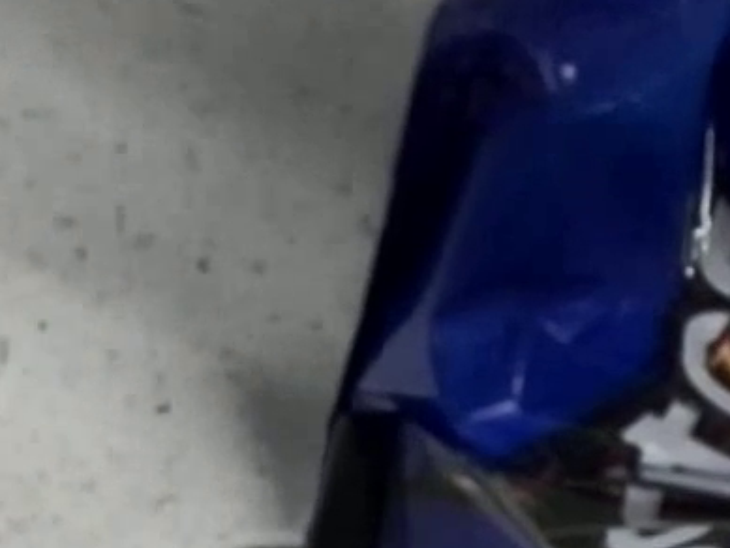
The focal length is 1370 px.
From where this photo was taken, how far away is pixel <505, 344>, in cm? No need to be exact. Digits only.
13
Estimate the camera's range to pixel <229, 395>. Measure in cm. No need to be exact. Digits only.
20
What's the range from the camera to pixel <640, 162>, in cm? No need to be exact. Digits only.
12
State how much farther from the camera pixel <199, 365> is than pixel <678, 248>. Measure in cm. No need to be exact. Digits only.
8
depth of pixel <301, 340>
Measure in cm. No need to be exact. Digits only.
20
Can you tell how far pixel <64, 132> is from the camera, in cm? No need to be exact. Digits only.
18
